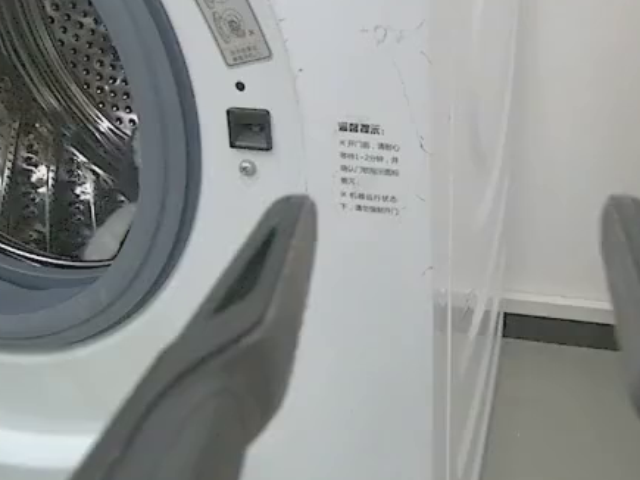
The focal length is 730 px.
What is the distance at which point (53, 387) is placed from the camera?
53.2 centimetres

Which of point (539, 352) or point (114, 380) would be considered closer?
point (114, 380)

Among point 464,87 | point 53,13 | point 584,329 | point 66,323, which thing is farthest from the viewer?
point 584,329

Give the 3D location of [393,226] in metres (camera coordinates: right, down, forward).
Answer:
(0.037, -0.007, 0.358)

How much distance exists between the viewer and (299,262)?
0.103 metres

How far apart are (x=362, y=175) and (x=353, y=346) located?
0.102 metres

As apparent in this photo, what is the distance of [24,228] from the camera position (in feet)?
2.250

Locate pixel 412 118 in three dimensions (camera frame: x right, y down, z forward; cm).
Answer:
(4.3, -5.6, 32.8)

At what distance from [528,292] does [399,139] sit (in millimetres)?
671

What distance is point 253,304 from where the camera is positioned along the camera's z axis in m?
0.092

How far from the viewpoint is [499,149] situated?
26.34 inches

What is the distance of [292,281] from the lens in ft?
0.326

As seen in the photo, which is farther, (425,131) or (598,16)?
(598,16)

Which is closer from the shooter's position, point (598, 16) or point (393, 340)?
point (393, 340)

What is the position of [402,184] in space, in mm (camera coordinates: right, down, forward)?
(40, -27, 346)

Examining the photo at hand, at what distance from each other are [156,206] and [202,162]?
3.9cm

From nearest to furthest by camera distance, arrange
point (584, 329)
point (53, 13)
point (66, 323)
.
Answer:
1. point (66, 323)
2. point (53, 13)
3. point (584, 329)

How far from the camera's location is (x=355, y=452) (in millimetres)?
439

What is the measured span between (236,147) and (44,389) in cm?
25.1

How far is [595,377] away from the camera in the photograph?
909mm

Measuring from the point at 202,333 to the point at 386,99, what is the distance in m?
0.254

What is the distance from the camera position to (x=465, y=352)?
0.528 metres
